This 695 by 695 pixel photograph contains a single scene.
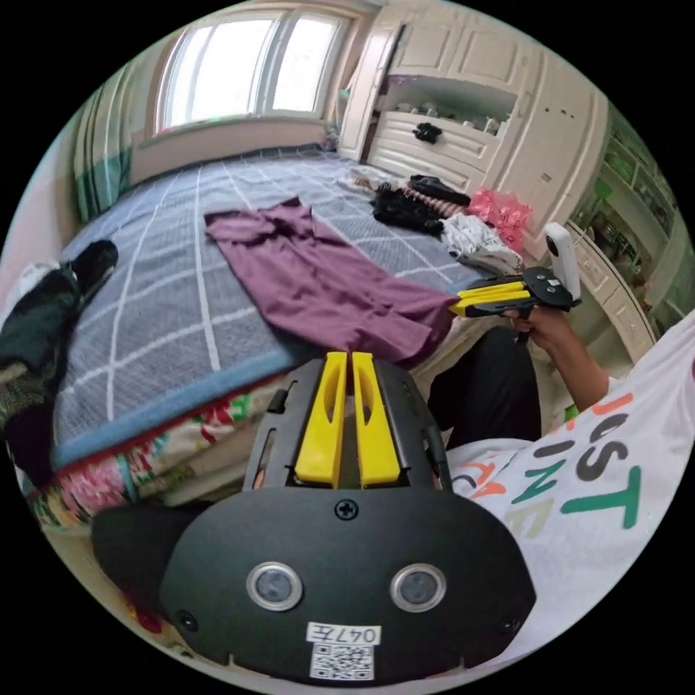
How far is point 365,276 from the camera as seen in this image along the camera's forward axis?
385 mm

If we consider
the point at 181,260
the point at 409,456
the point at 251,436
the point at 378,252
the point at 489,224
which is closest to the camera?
the point at 409,456

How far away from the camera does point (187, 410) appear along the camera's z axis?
18.6 cm

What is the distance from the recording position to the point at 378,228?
0.576 meters

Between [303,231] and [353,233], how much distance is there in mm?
149

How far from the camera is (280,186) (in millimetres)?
695

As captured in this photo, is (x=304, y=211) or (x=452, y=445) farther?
(x=304, y=211)

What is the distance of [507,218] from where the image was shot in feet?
2.042

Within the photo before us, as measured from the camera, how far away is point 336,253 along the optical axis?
0.420 metres

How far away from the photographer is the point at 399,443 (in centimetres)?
7.1

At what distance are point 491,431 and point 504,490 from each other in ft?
0.517

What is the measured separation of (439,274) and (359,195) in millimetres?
566

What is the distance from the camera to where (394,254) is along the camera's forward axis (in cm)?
49.5

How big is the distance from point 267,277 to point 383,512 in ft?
1.205

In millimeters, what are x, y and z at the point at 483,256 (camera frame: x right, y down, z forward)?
(446, -323, 550)

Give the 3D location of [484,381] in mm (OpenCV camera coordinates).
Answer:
(256, 53, 337)

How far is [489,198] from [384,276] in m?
0.833

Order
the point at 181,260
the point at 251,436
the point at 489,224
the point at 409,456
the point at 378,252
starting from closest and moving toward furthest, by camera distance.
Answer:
the point at 409,456
the point at 251,436
the point at 181,260
the point at 378,252
the point at 489,224

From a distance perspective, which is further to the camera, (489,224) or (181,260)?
(489,224)

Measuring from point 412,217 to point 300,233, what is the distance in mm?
458

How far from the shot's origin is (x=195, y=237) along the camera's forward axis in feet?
1.261

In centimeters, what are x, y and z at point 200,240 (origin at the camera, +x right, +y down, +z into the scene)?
(-37.4, -28.0, 37.9)

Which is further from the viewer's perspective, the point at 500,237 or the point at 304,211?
the point at 500,237
